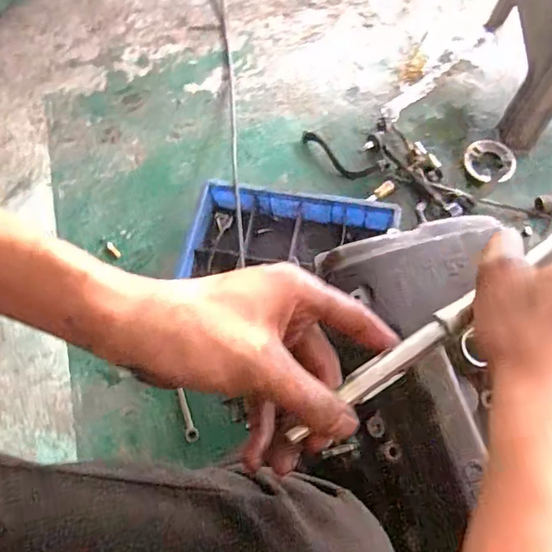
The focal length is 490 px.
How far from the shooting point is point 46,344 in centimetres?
113.2

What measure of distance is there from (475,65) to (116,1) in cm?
113.6

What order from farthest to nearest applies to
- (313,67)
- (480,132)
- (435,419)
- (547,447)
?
(313,67), (480,132), (435,419), (547,447)

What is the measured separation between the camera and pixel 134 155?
51.96 inches

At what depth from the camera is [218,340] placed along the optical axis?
216mm

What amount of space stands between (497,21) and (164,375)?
1575 mm

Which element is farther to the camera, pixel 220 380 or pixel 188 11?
pixel 188 11

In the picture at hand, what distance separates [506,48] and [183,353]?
151.5 cm

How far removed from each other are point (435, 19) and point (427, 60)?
199 millimetres

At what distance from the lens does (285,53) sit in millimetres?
1459

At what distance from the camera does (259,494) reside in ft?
0.918

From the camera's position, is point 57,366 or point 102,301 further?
point 57,366

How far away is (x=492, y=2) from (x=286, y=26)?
61.4 centimetres

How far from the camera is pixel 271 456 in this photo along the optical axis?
0.790 feet

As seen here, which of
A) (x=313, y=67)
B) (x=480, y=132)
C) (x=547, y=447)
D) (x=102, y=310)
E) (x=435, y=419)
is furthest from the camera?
(x=313, y=67)

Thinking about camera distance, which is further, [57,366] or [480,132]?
[480,132]

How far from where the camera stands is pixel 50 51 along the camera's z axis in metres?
1.500

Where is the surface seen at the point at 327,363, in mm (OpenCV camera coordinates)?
(29, 48, 266)

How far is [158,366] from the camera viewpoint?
22.0 cm

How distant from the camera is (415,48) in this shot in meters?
1.392

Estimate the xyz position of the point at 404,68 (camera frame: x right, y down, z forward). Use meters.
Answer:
(0.363, -0.578, 1.380)

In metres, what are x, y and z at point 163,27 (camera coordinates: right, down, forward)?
(-0.324, -0.725, 1.506)

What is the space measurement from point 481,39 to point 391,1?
12.03 inches
